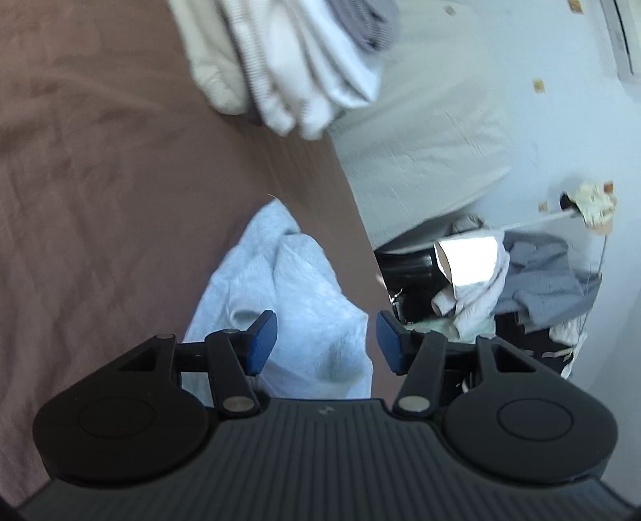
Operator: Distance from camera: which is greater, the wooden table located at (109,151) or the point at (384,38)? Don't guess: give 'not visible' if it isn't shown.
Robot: not visible
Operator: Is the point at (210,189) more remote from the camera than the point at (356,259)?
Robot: Nope
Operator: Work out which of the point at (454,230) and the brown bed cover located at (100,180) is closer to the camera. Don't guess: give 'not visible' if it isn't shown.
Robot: brown bed cover located at (100,180)
